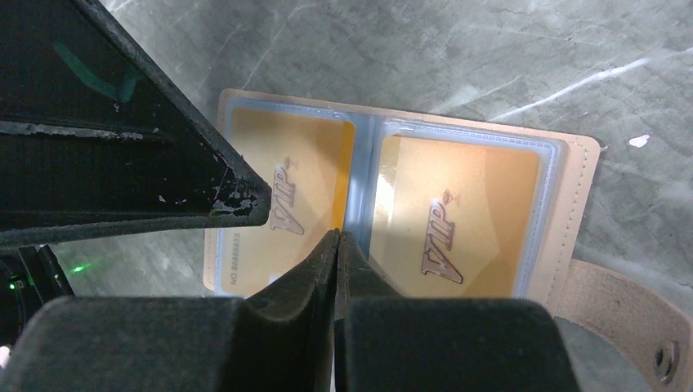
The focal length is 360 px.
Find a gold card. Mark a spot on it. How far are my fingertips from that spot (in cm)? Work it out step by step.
Where the fingertips would meet: pixel (339, 239), depth ≈ 14.9 cm
Gold card: pixel (455, 191), depth ≈ 13.0 cm
Ahead = object depth - fingertip depth = 13.0 - 14.9 = -1.9 cm
Right of the fingertips ≈ 4.3 cm
Down from the fingertips ≈ -2.0 cm
Straight-line distance = √(ahead² + right² + down²) = √((-1.9)² + 4.3² + (-2.0)²) = 5.1 cm
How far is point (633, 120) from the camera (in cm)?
11.0
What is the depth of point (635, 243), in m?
0.113
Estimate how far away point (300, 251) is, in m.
0.158
